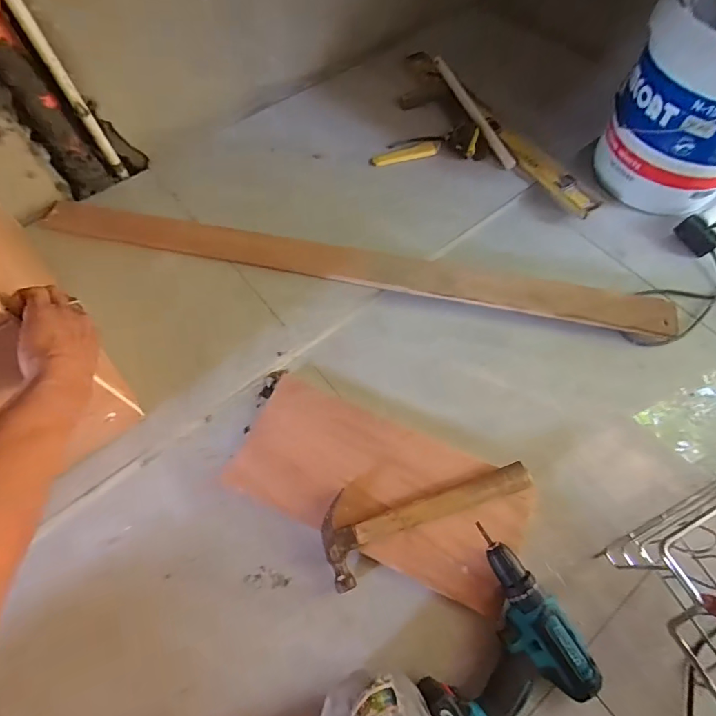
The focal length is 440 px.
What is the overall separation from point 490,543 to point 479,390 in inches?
9.53

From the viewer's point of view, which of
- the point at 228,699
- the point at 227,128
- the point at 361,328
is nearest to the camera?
the point at 228,699

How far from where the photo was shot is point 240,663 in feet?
1.909

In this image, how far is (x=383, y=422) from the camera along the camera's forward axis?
69.0 cm

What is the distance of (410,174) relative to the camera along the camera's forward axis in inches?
35.85

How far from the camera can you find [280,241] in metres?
0.835

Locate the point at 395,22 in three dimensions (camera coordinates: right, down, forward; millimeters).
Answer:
(93, -833, 1083)

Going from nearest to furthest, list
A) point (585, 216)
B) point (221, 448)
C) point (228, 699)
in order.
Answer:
1. point (228, 699)
2. point (221, 448)
3. point (585, 216)

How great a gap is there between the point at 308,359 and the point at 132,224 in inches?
17.75

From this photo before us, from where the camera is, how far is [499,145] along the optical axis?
949 millimetres

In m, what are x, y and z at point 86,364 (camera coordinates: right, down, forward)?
(-0.259, 0.006, 0.416)

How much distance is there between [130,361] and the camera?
2.360ft

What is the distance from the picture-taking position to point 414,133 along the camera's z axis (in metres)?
0.975

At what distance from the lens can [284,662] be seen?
57.8cm

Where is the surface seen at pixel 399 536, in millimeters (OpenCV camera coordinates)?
(59, 253, 619)

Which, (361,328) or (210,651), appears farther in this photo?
(361,328)

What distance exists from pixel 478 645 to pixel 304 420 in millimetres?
393

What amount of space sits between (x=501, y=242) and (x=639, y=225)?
0.303 m

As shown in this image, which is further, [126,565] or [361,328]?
[361,328]

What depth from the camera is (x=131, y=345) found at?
28.76 inches

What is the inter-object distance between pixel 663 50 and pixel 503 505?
81.5cm

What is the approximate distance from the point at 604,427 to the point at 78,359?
2.356 feet
